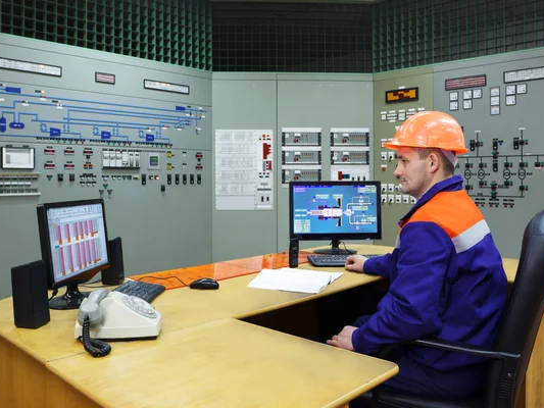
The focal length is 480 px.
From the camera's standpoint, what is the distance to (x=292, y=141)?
5636mm

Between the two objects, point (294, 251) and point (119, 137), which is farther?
point (119, 137)

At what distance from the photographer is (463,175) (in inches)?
204

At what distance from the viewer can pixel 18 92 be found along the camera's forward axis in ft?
14.0

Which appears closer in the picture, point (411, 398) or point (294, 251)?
point (411, 398)

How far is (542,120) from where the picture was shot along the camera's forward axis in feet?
15.3

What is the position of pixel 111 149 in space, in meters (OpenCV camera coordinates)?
(-1.63, -0.55, 4.86)

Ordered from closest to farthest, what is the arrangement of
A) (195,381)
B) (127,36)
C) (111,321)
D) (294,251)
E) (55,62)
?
(195,381), (111,321), (294,251), (55,62), (127,36)

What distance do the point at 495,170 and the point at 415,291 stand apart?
4009 mm

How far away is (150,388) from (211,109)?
4.80 m

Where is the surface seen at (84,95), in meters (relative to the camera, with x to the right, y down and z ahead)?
(-1.84, -1.06, 4.69)

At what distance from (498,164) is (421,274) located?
157 inches

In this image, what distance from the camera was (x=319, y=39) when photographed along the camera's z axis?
8855mm

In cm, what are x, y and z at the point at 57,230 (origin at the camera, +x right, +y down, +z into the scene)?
(-77, 9, 173)

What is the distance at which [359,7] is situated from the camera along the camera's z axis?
6400 millimetres

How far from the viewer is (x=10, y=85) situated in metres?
4.24

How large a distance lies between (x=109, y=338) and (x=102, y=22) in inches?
173

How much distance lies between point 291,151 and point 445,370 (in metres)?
4.28

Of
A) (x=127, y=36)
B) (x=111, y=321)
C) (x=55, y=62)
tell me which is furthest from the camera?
(x=127, y=36)

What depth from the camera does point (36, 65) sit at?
437 centimetres

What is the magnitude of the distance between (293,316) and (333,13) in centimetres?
550

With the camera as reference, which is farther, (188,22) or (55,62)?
(188,22)

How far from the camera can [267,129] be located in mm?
5610
